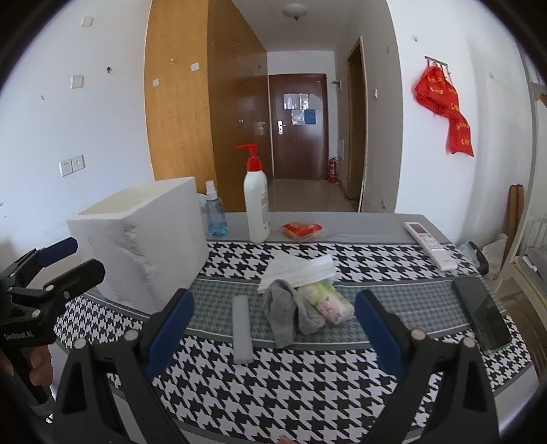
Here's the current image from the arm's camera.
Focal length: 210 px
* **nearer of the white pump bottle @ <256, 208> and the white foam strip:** white foam strip
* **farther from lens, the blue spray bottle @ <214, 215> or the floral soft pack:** blue spray bottle
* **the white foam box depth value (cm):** 21.3
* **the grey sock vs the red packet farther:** red packet
